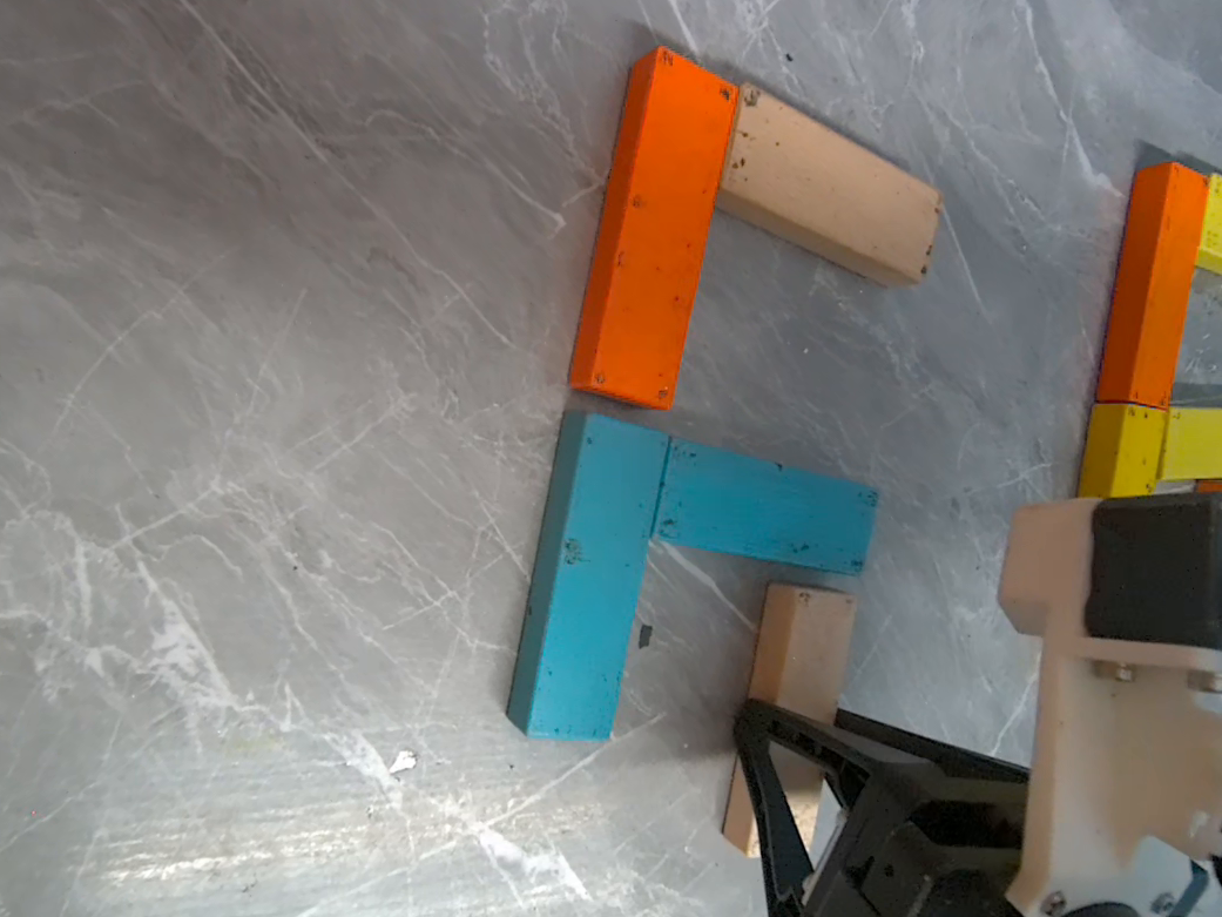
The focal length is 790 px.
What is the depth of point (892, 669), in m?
0.309
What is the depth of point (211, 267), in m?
0.191
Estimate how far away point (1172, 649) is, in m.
0.166
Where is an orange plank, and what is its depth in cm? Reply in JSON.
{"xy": [675, 132], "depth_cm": 22.1}
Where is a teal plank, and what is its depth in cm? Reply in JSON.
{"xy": [588, 572], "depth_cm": 22.9}
